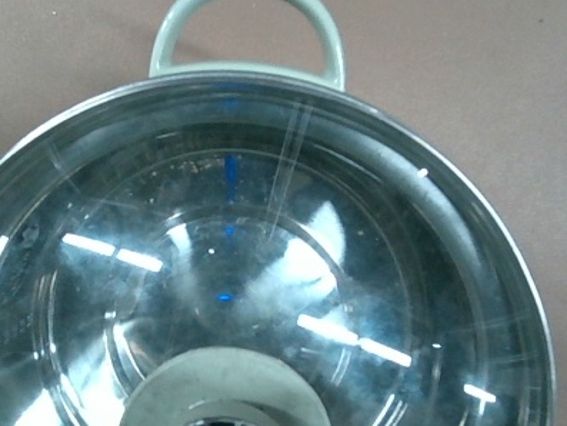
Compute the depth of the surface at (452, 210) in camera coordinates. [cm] ~20.6 cm
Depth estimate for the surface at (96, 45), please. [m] ~0.314 m
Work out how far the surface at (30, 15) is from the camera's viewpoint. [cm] ~31.0 cm
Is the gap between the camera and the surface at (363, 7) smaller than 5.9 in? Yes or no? no
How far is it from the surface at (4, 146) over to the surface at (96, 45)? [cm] ~7.9 cm
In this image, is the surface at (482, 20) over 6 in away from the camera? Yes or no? yes
